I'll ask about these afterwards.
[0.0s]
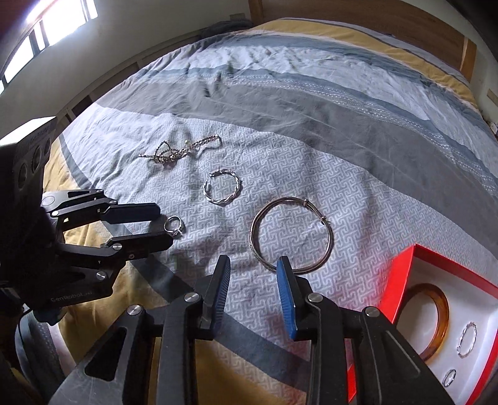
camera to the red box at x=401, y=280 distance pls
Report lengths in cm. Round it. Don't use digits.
Ten centimetres.

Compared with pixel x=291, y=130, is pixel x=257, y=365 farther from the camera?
No.

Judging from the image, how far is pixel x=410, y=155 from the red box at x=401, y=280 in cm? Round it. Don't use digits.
Nineteen centimetres.

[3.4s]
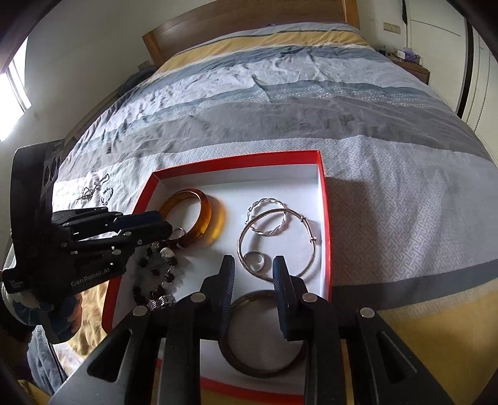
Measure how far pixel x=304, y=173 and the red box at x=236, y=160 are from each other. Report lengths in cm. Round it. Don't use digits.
Seven centimetres.

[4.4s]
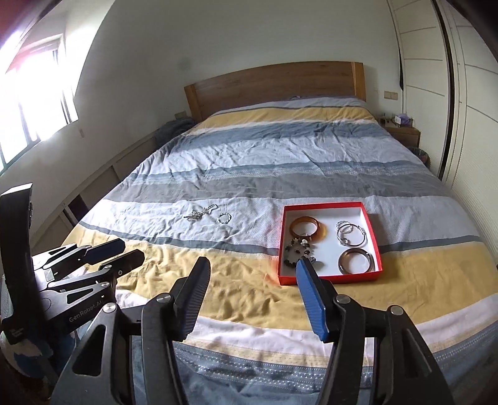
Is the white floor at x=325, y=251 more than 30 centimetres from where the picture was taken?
Yes.

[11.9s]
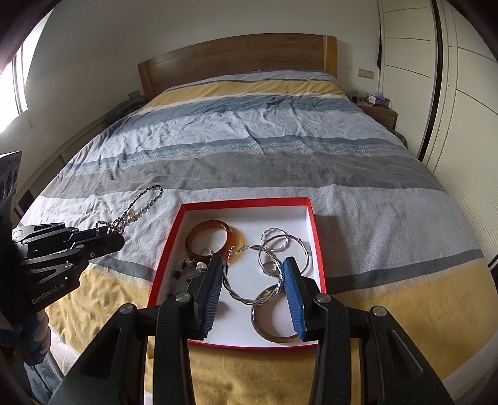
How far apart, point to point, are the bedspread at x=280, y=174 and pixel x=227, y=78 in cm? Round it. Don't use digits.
One hundred twenty-two centimetres.

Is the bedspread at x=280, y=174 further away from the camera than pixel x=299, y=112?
No.

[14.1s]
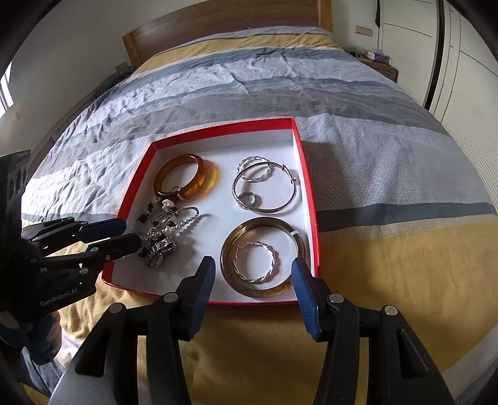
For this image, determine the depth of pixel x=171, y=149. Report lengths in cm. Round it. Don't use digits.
Twenty-five centimetres.

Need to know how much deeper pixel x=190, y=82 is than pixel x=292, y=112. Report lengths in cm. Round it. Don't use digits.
Twenty-four centimetres.

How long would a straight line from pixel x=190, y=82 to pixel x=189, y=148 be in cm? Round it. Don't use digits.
Forty-eight centimetres.

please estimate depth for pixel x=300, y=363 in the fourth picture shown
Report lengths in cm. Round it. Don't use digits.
Fifteen centimetres.

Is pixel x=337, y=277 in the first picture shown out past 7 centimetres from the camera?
Yes.

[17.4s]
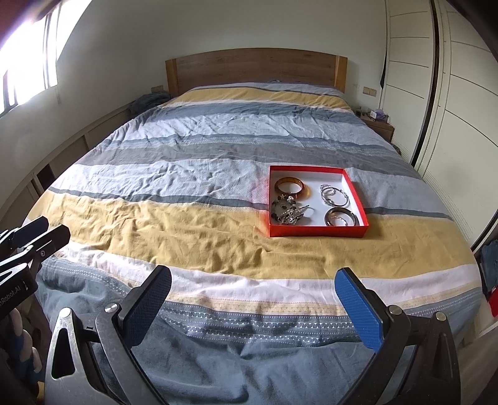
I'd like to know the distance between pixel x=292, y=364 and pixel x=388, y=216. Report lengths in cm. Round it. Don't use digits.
Thirty-nine centimetres.

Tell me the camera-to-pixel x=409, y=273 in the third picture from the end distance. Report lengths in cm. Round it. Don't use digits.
Twenty centimetres.

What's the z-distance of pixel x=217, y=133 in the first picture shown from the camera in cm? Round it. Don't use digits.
Twenty-four centimetres.

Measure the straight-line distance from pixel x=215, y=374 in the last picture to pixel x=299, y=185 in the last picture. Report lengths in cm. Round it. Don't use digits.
Forty-five centimetres.

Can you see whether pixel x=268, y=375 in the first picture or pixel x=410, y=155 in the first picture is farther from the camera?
Pixel x=410, y=155 in the first picture.

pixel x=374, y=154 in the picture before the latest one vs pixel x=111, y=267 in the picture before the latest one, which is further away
Pixel x=374, y=154 in the picture before the latest one.

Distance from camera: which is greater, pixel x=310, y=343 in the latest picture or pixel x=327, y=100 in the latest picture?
Pixel x=327, y=100 in the latest picture.

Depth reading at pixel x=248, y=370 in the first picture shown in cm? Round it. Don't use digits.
Eleven centimetres.

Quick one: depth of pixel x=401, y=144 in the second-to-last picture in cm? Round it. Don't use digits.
Twenty-two centimetres.

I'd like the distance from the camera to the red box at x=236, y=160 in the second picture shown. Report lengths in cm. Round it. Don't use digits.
Nineteen centimetres.

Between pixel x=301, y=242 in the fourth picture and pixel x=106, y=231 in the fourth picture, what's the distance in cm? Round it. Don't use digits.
Twenty-four centimetres.

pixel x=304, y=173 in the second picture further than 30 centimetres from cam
No.

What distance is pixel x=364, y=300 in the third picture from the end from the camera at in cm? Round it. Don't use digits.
Nineteen centimetres.

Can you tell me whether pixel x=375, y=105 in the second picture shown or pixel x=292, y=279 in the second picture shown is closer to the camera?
Pixel x=292, y=279 in the second picture shown.

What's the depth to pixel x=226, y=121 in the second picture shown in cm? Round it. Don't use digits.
Thirty-one centimetres.

